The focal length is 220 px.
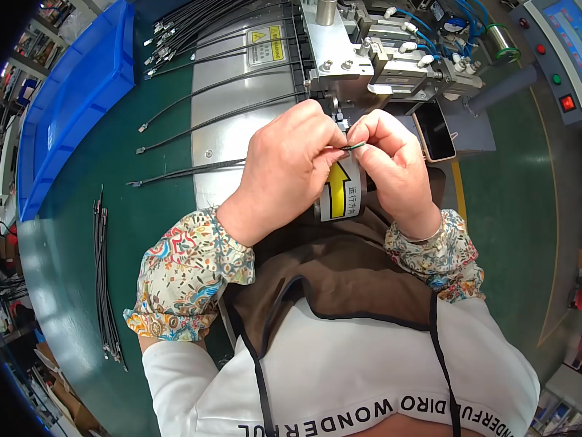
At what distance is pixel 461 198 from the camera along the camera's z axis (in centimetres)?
105.1

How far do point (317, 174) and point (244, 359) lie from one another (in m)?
0.177

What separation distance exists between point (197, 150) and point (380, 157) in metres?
0.228

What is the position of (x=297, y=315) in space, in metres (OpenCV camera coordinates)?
(0.004, 0.096, 0.206)

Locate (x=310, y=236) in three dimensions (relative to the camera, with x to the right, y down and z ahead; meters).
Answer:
(0.044, 0.040, 0.503)

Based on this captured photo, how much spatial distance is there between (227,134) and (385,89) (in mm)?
207

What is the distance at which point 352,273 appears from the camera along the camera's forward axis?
250mm

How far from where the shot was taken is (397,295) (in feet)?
0.659

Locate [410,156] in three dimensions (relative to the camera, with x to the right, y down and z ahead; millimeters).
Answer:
(100, -52, 163)

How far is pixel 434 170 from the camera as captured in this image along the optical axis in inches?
20.74

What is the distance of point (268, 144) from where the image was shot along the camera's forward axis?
0.511 feet

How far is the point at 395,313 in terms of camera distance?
182 mm

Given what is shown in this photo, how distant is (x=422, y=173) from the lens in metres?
0.166

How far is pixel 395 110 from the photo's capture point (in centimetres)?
38.4

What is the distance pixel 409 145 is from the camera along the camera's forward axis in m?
0.164

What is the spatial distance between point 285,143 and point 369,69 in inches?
5.05
